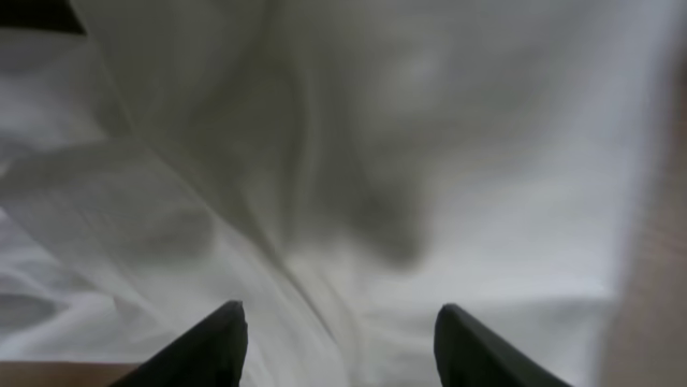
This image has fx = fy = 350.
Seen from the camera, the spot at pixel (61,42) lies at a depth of 12.1 centimeters.
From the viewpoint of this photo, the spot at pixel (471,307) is 16.2 centimeters away.
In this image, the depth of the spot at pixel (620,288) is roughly 14.7 centimeters.
